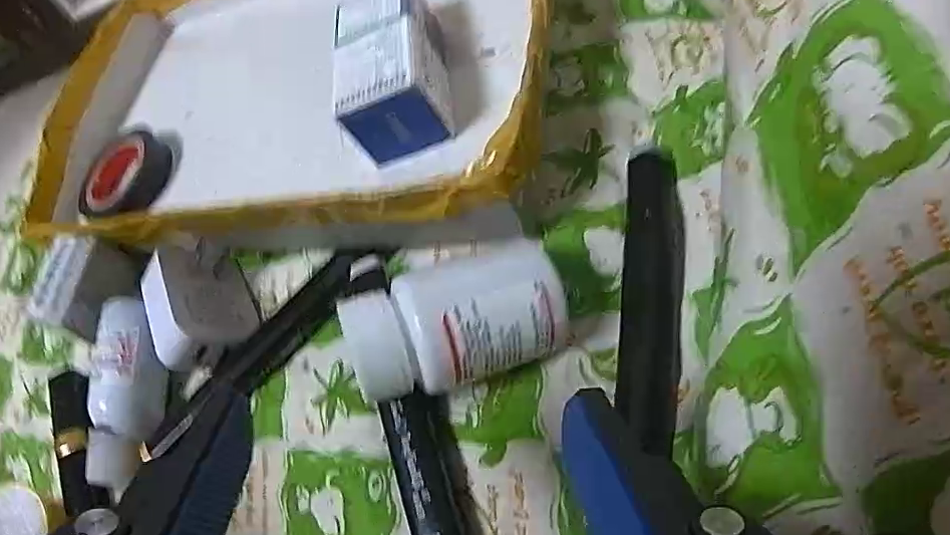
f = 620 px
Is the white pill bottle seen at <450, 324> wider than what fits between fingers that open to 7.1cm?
No
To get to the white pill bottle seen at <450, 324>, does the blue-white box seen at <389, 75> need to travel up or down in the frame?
down
